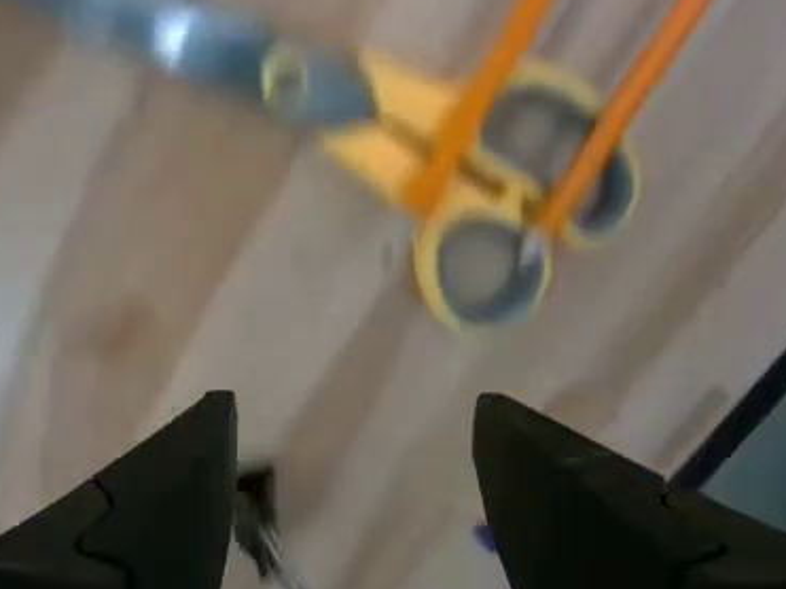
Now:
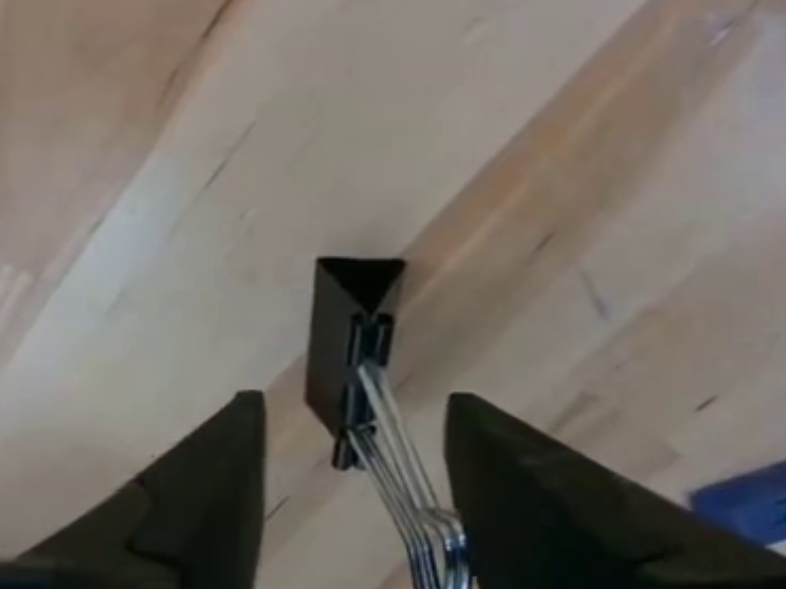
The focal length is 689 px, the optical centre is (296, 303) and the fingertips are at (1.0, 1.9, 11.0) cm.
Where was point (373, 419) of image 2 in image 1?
[270, 552]
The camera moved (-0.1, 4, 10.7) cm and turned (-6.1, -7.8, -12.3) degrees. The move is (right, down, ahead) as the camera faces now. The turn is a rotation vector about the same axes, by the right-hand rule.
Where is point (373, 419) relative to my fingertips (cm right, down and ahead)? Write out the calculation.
Match in image 1: (270, 552)
Lens distortion: too large to triangulate
Depth by eye ≈ 11.3 cm
Right of the camera = (x - centre x) · depth / focal length = (373 - 296) · 11.3 / 689 = 1.3 cm
Down from the camera = (y - centre y) · depth / focal length = (419 - 303) · 11.3 / 689 = 1.9 cm
Offset = (right, down, depth) - fingertips = (1.3, 1.9, 11.3) - (1.0, 1.9, 11.0) = (0.3, 0.0, 0.3) cm
Is that point where the fingertips would close? yes
